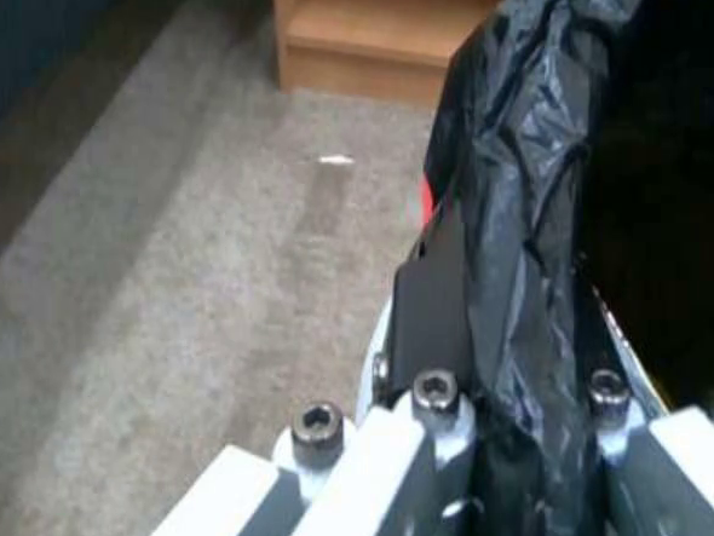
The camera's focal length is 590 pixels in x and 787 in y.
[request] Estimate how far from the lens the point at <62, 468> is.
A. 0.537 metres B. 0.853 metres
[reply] A
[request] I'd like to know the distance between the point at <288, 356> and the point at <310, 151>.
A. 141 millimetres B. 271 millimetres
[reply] B
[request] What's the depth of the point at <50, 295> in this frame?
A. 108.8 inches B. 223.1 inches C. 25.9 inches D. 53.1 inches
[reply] C
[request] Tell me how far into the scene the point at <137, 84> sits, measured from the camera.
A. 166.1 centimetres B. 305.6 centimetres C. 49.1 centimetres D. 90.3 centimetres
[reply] D
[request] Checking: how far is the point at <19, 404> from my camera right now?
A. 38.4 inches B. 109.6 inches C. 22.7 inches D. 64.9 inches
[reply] C
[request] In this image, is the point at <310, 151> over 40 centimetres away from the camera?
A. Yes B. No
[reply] A
